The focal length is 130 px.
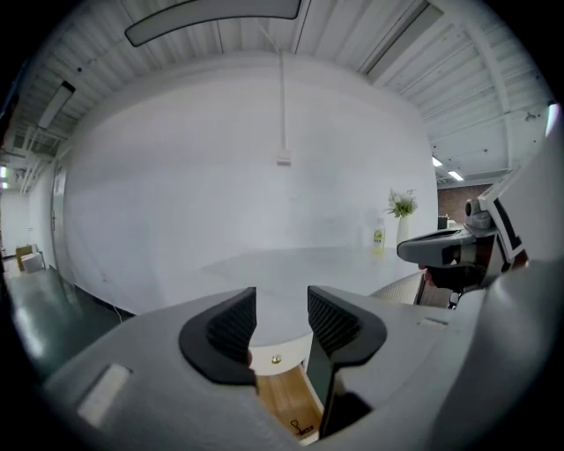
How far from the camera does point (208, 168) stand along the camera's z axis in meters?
0.742

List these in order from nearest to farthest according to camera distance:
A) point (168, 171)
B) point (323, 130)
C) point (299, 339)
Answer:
point (299, 339) → point (168, 171) → point (323, 130)

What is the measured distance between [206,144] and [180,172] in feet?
0.819

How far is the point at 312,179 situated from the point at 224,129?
0.677 metres

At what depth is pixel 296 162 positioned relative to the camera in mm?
810

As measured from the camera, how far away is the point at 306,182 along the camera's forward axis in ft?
2.709

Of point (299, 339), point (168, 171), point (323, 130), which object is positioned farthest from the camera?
point (323, 130)

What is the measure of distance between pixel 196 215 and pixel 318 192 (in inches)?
31.39

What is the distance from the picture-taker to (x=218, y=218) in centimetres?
77.1

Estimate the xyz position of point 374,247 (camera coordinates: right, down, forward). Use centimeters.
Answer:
(55.7, 13.7, 69.4)

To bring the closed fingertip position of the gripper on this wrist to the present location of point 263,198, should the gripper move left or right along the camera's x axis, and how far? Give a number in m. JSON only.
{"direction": "left", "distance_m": 0.121}

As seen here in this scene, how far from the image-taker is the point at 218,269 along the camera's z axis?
0.554 metres

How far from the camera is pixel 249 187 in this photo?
2.572ft

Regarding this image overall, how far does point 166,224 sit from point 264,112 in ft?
3.339

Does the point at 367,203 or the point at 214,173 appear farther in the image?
the point at 367,203

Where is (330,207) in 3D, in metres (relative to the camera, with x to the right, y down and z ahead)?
(0.324, -0.118, 0.856)

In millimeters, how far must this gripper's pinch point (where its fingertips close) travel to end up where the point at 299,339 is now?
194

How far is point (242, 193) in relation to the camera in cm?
78.1

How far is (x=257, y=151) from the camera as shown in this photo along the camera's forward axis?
0.775 meters

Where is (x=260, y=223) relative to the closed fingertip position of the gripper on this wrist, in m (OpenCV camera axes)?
(-0.137, -0.064, 0.696)

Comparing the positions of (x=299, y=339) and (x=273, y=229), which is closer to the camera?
(x=299, y=339)

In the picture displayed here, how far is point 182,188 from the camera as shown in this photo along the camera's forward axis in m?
0.726

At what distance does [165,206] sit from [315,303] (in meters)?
1.030

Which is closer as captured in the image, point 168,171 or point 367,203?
point 168,171

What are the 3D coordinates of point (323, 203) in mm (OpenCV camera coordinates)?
(279, -140, 849)

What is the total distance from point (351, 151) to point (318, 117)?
34.8 centimetres

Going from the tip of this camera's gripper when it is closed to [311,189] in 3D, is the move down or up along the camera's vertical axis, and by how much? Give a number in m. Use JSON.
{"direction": "up", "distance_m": 0.282}
